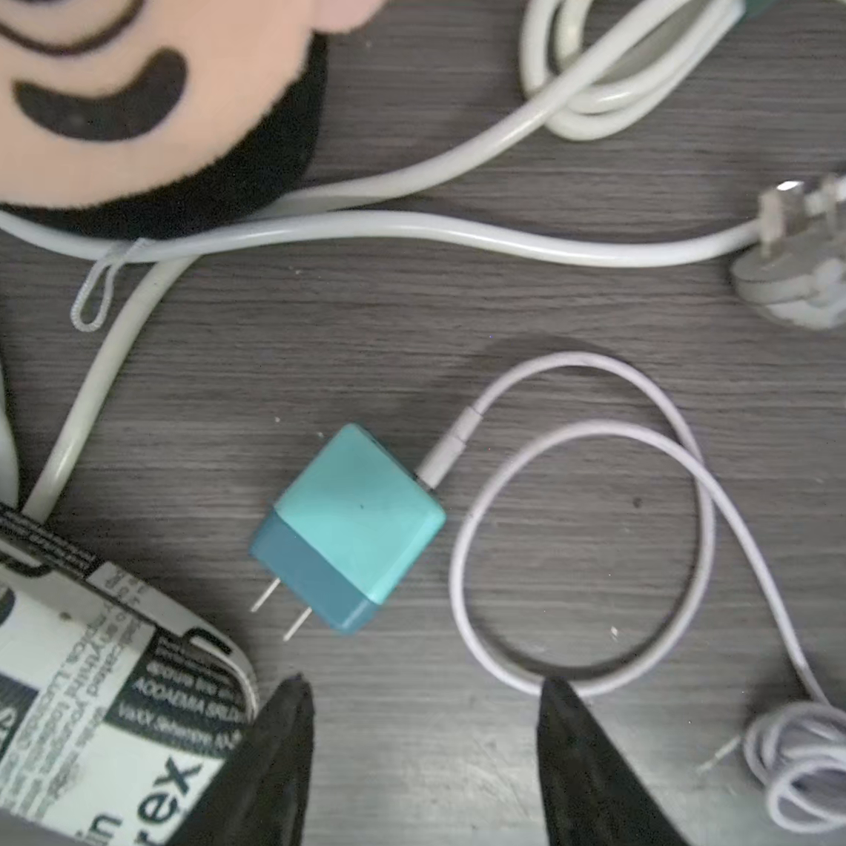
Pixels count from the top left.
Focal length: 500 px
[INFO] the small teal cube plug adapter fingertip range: 2 inches.
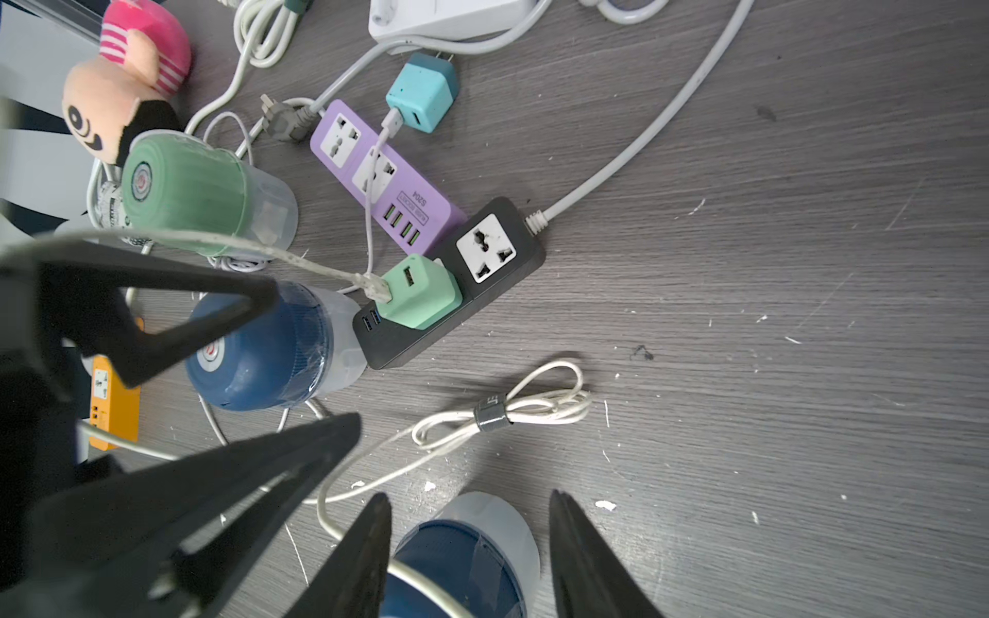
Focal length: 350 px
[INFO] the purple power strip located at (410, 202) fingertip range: 9 inches.
